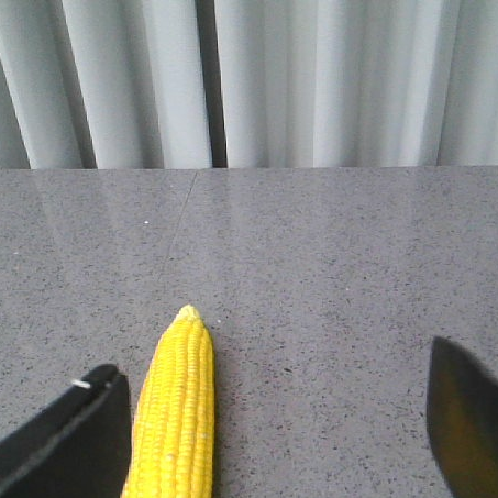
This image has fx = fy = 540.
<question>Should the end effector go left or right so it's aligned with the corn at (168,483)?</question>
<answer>left</answer>
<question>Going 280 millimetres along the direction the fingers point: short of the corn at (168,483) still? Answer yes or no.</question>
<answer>No</answer>
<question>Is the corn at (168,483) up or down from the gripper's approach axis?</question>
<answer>Down</answer>
